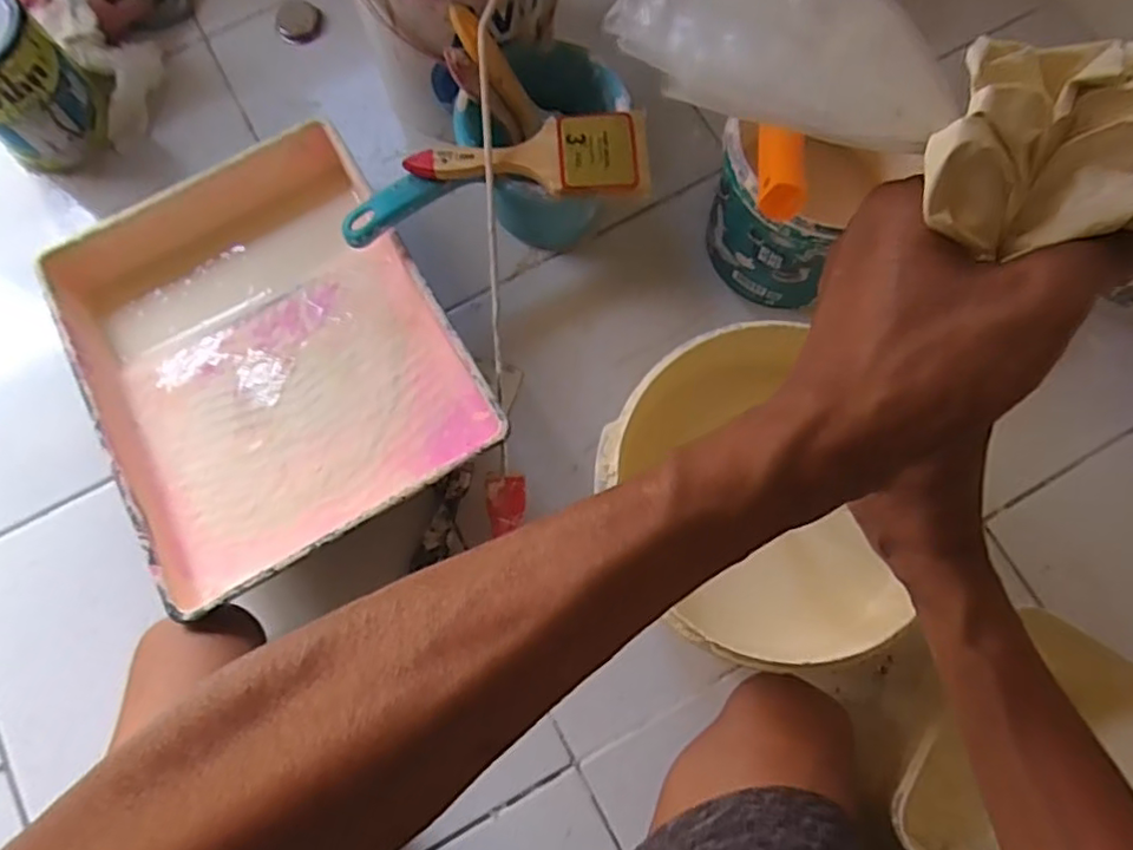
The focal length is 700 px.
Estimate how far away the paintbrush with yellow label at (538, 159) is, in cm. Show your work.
Edge pixels: (402, 162), (648, 157)
Actual size ≈ 19.5 cm
Apparent size = √((648 - 402)² + (162 - 157)²) = 246 px
Distance = focal length · actual size / apparent size = 700 · 19.5 / 246 = 55.5 cm
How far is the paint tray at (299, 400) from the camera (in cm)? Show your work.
Edge pixels: (163, 192), (347, 533)
Actual size ≈ 32.9 cm
Apparent size = √((347 - 163)² + (533 - 192)²) = 387 px
Distance = focal length · actual size / apparent size = 700 · 32.9 / 387 = 59.5 cm
